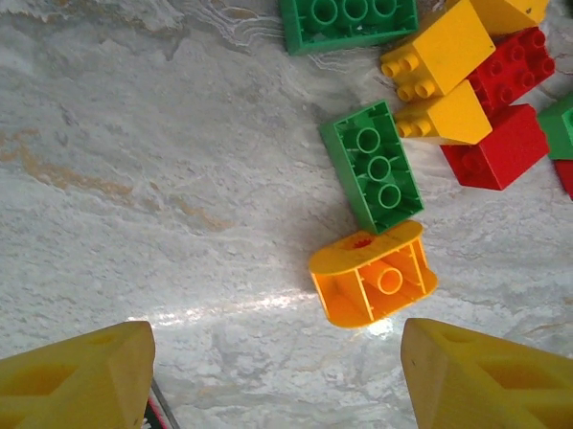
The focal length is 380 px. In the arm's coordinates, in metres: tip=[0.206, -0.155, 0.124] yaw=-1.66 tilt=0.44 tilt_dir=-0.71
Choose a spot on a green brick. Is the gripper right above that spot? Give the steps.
Green brick: pixel (363, 144)
Where the gripper would land: (221, 247)
Error right in the picture ≈ 0.073 m
Error up in the picture ≈ 0.055 m
Picture right, in the arm's axes = (cos(yaw), sin(yaw)) = (cos(-1.66), sin(-1.66)) = (-0.089, -0.996)
Picture up, in the arm's axes = (-sin(yaw), cos(yaw)) = (0.996, -0.089)
Move = error right × picture right + error up × picture up = 0.073 × (-0.089, -0.996) + 0.055 × (0.996, -0.089) = (0.048, -0.078) m
Goal = tip + move = (0.206, -0.155) + (0.048, -0.078) = (0.254, -0.233) m
Distance to move = √(0.048² + (-0.078)²) = 0.092 m
Lined up (within 0.02 m)? 0.092 ≥ 0.02, so no
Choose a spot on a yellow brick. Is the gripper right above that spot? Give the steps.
Yellow brick: pixel (452, 43)
Where the gripper would land: (221, 247)
Error right in the picture ≈ 0.111 m
Error up in the picture ≈ 0.103 m
Picture right, in the arm's axes = (cos(yaw), sin(yaw)) = (cos(-1.66), sin(-1.66)) = (-0.089, -0.996)
Picture up, in the arm's axes = (-sin(yaw), cos(yaw)) = (0.996, -0.089)
Move = error right × picture right + error up × picture up = 0.111 × (-0.089, -0.996) + 0.103 × (0.996, -0.089) = (0.093, -0.120) m
Goal = tip + move = (0.206, -0.155) + (0.093, -0.120) = (0.299, -0.275) m
Distance to move = √(0.093² + (-0.120)²) = 0.152 m
Lined up (within 0.02 m)? 0.152 ≥ 0.02, so no
